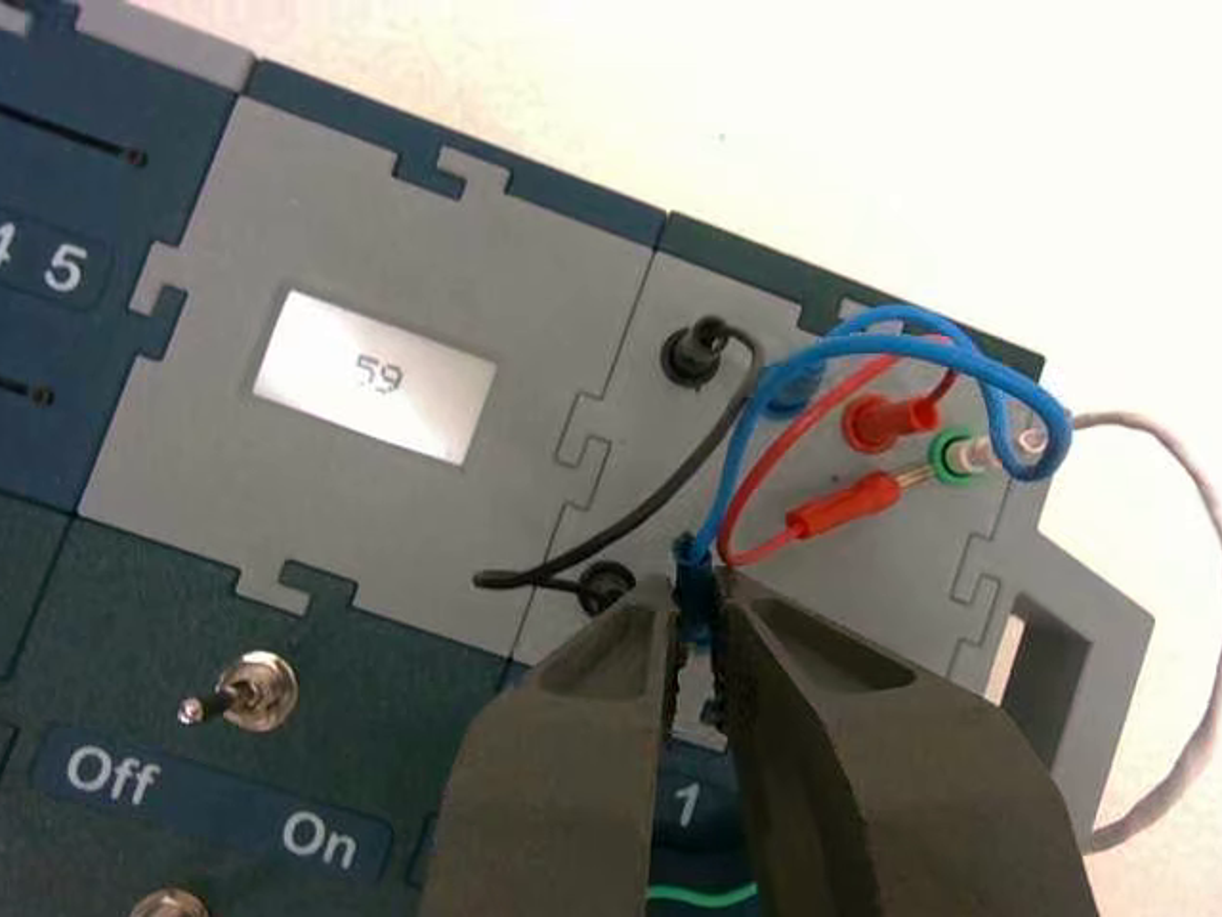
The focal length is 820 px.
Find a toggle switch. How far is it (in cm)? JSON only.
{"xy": [252, 694], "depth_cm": 17.3}
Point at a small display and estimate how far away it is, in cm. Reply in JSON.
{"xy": [377, 375], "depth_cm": 18.5}
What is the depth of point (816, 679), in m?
0.09
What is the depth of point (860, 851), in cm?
7.0
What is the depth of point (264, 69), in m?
0.18
